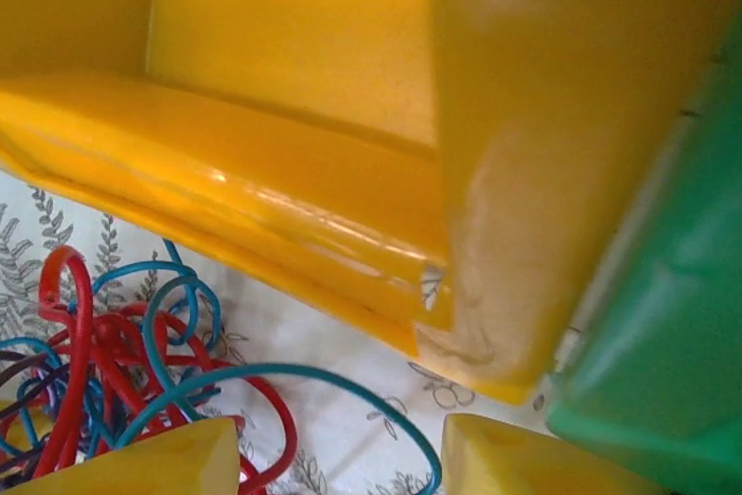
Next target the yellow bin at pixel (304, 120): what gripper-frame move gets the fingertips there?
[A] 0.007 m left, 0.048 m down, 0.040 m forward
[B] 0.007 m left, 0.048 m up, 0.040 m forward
[B]
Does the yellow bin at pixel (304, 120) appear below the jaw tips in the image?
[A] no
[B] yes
[A]
